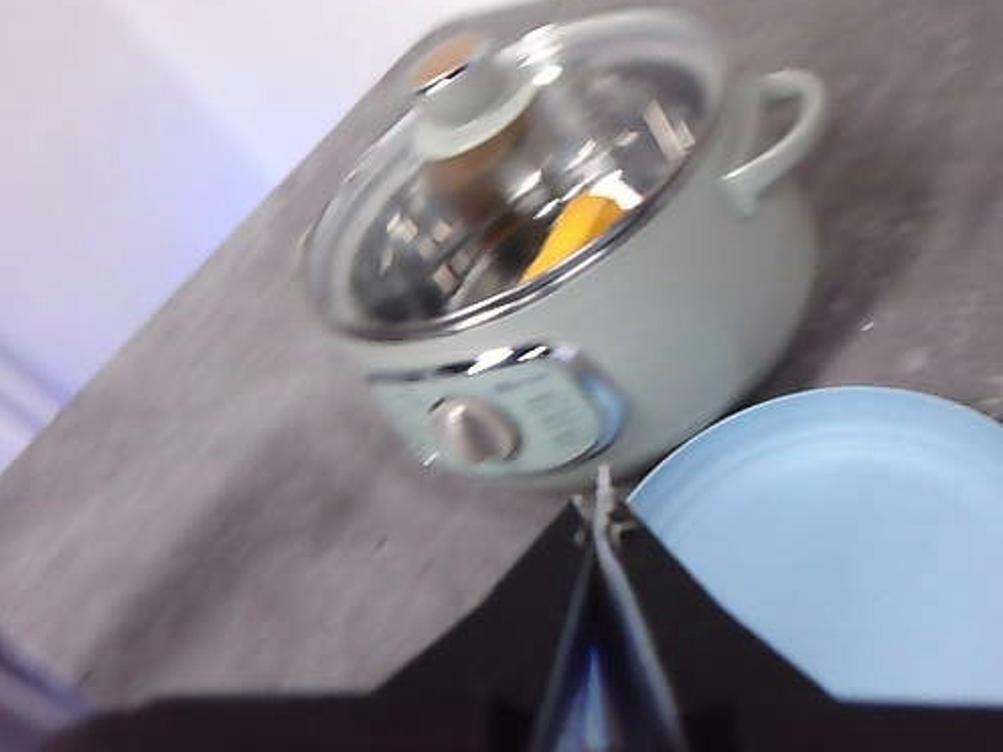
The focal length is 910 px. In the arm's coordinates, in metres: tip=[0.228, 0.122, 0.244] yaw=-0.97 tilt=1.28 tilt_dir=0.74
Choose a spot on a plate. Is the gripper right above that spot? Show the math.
Plate: pixel (886, 550)
Going straight down, the gripper lands: below the image
Error right in the image ≈ 0.029 m
Error up in the image ≈ 0.144 m
Image right, in the arm's axes = (cos(yaw), sin(yaw)) = (cos(-0.97), sin(-0.97)) = (0.565, -0.825)
Image up, in the arm's axes = (-sin(yaw), cos(yaw)) = (0.825, 0.565)
Move = error right × image right + error up × image up = 0.029 × (0.565, -0.825) + 0.144 × (0.825, 0.565) = (0.135, 0.057) m
New position = tip + move = (0.228, 0.122) + (0.135, 0.057) = (0.363, 0.179) m
Distance to move = √(0.135² + 0.057²) = 0.147 m
Lined up (within 0.02 m)? 0.147 ≥ 0.02, so no
